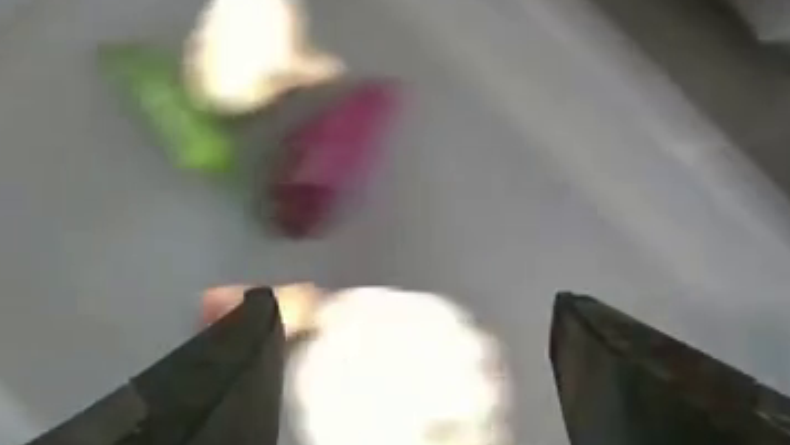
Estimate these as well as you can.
Depth aside, aligning with the garlic needs a move of 1.6 inches to the left and 1.0 inches up.
From the current fingertip position, the white mushroom is reached by moving 0.0 inches to the left, 2.2 inches down and 2.4 inches forward.
The z-distance from the camera to the garlic is 8.5 inches.
